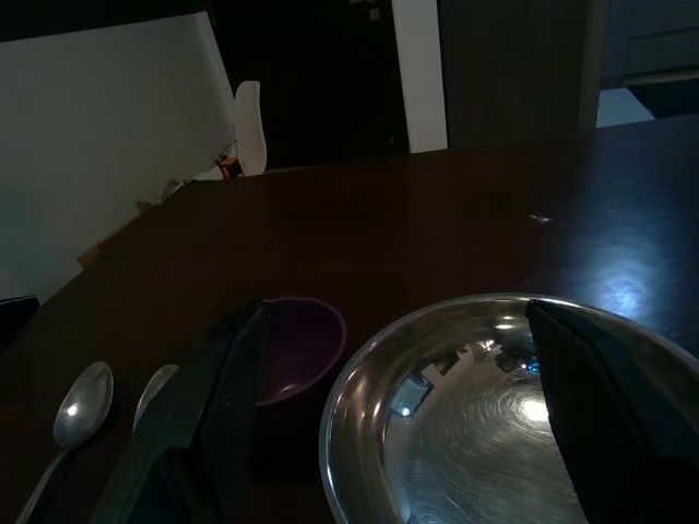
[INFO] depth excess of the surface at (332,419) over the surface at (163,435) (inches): 6
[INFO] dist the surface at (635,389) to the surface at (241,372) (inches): 3
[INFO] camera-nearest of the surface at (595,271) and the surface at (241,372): surface at (241,372)
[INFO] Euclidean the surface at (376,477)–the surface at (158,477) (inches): 7
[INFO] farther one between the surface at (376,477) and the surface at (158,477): surface at (376,477)
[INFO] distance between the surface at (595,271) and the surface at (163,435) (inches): 15
